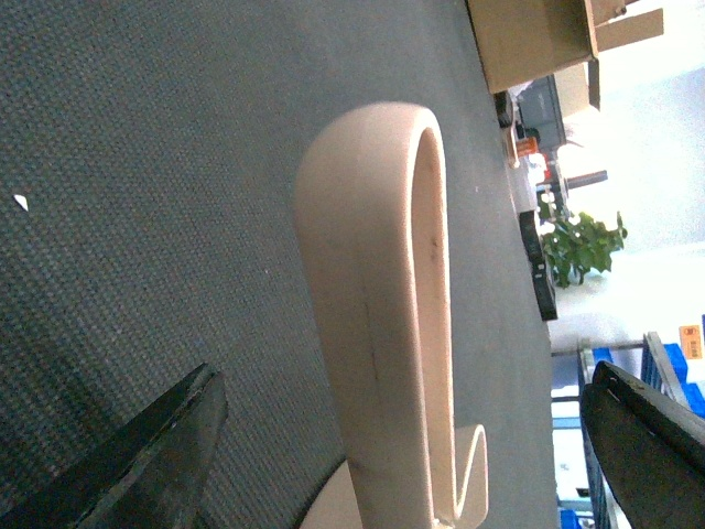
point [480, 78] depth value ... 96.6 cm
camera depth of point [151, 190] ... 13.6 cm
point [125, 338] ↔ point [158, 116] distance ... 7.2 cm
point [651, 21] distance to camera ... 97.2 cm
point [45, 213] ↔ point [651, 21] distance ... 124.4 cm
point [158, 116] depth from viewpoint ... 14.3 cm
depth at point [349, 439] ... 8.0 cm
